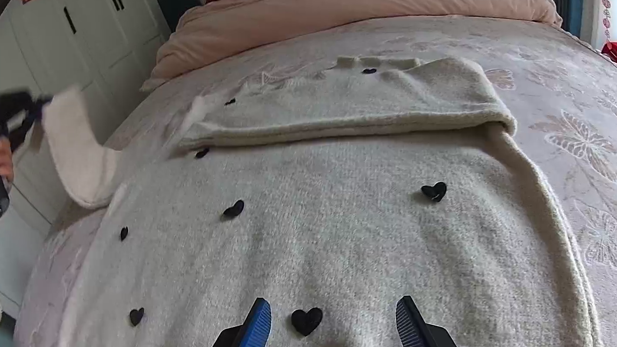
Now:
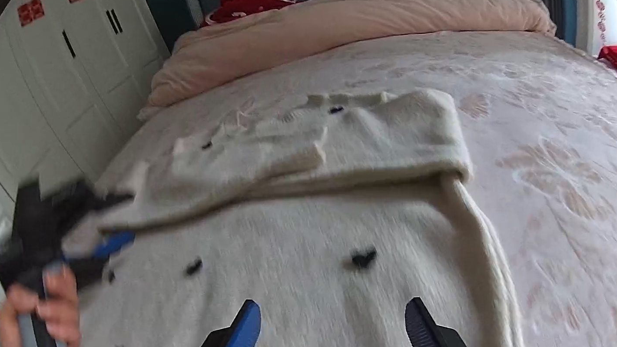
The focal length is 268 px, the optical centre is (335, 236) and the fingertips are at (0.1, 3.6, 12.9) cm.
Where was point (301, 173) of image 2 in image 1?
[352, 117]
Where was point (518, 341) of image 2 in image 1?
[581, 268]
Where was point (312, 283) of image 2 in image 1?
[383, 216]
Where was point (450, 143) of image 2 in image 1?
[492, 101]
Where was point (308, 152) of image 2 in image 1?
[353, 102]
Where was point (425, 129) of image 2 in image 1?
[465, 89]
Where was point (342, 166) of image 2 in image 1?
[394, 112]
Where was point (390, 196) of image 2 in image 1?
[443, 142]
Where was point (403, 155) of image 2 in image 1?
[450, 107]
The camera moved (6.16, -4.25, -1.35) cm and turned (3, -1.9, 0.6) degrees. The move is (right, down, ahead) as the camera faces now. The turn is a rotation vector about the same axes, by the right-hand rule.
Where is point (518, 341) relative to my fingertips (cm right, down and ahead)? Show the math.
In image 1: (581, 268)
Lens distortion: too large to triangulate
Depth by eye ≈ 14.2 cm
Right of the camera ≈ 12.5 cm
Down from the camera ≈ 7.2 cm
From the fingertips = (right, down, depth) − fingertips = (12.5, 7.2, 14.2) − (0.1, 3.6, 12.9) = (12.4, 3.6, 1.3) cm
Between the fingers? no
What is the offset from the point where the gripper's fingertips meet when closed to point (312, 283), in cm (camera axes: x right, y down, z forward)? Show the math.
In image 1: (383, 216)
Lens distortion: small
Corrected for the turn = (383, 216) rotated by (-3, 1.9, -0.6) degrees = (392, 229)
Shift in x = 392 − 312 = 80 px
Pixels from centre = 392 − 335 = 57 px
Depth = (focal length × move right − pixels from centre × move ahead) ÷ shift = (268 × 6.16 − 57 × (-1.35)) ÷ 80 = (1650.88 − (-76.95)) ÷ 80 = 1727.83 ÷ 80 = 21.6 cm
Right of the camera = (x − centre x) × depth ÷ focal length = (312 − 335) × 21.6 ÷ 268 = -1.9 cm
Down from the camera = (y − centre y) × depth ÷ focal length = (283 − 236) × 21.6 ÷ 268 = 3.8 cm
From the fingertips = (right, down, depth) − fingertips = (-1.9, 3.8, 21.6) − (0.1, 3.6, 12.9) = (-2.0, 0.2, 8.7) cm
Between the fingers? no
